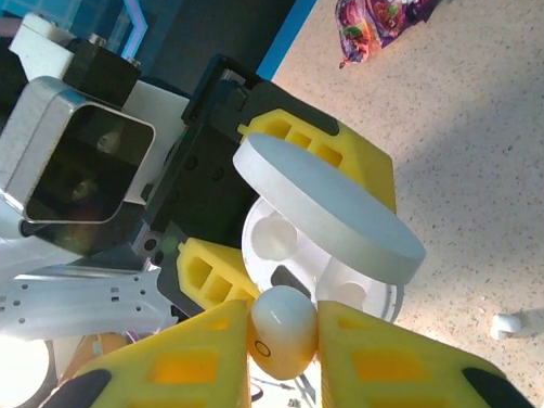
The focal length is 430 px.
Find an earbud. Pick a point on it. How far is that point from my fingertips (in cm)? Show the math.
Where the fingertips would meet: at (284, 323), depth: about 9.3 cm
Earbud: at (282, 333), depth: about 8.2 cm
Forward = object depth - fingertip depth = 8.2 - 9.3 = -1.1 cm
Right of the fingertips: about -0.1 cm
Down from the fingertips: about -0.2 cm
Distance = sqrt(forward^2 + right^2 + down^2) = sqrt((-1.1)^2 + (-0.1)^2 + (-0.2)^2) = 1.1 cm
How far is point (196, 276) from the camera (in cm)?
16.2
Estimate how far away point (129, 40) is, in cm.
63.7
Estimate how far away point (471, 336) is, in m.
0.38
